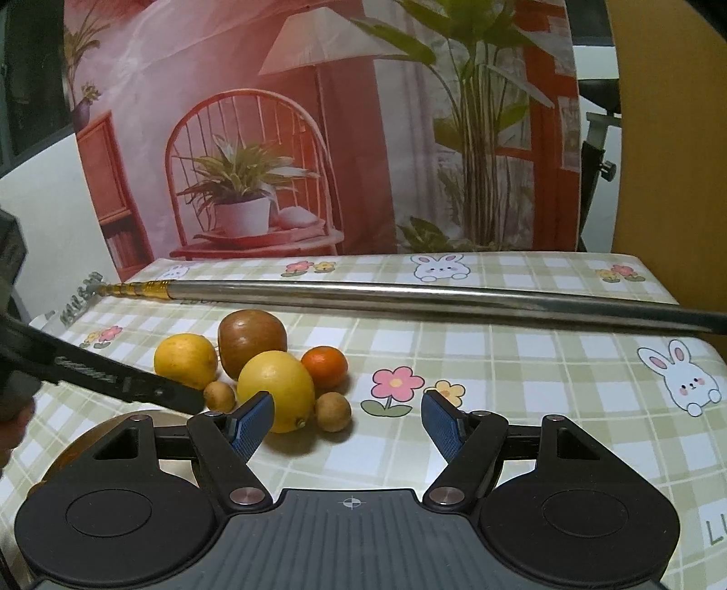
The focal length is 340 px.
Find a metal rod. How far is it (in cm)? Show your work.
Location: (380, 297)
Edge pixels: (411, 315), (413, 284)
Size in pixels = sqrt((413 - 411)^2 + (315 - 284)^2) = 31 px
Actual size: about 3.1 cm
Depth = focal length * actual size / size in pixels = 340 * 3.1 / 31 = 34.0 cm
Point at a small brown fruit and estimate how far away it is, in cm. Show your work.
Location: (331, 406)
Edge pixels: (333, 391), (333, 432)
Size in pixels = 432 - 391 = 41 px
Actual size: about 2.9 cm
Depth = focal length * actual size / size in pixels = 340 * 2.9 / 41 = 24.0 cm
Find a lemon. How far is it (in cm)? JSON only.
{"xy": [276, 371], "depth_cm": 22.6}
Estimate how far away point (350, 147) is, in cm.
60.3
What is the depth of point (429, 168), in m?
0.594
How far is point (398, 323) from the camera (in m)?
0.337
